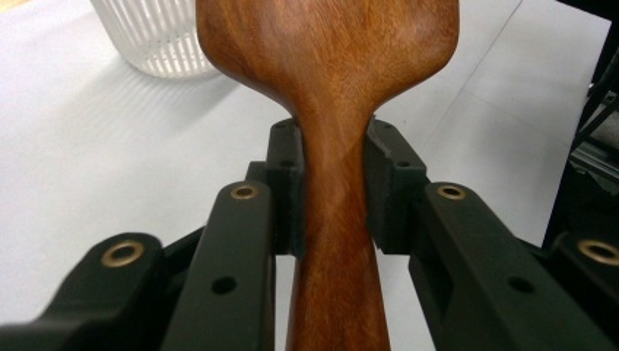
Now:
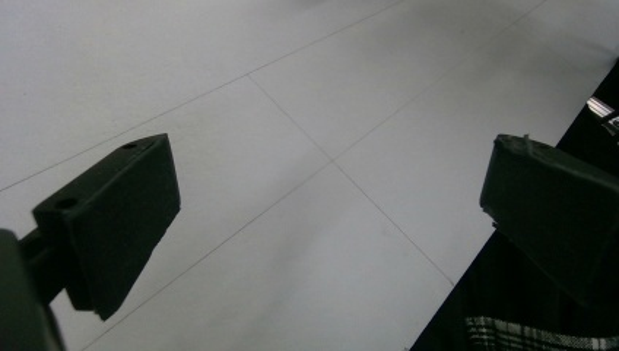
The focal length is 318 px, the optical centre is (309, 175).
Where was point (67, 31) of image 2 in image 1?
out of view
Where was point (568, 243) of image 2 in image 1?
on the gripper
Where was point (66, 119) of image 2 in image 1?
out of view
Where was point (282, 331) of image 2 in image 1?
out of view
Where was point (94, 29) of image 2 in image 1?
out of view
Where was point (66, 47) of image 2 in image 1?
out of view
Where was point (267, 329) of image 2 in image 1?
out of view
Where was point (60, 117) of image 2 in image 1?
out of view
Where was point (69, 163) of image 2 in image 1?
out of view
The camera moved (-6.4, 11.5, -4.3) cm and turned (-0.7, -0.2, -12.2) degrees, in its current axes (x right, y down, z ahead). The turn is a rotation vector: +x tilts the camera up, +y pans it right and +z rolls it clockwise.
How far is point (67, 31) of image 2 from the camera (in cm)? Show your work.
In image 1: out of view, so can't triangulate
Estimated depth ~ 22.0 cm
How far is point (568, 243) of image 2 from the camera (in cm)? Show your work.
In image 1: it moves with the camera, so can't triangulate
Estimated depth ~ 6.7 cm
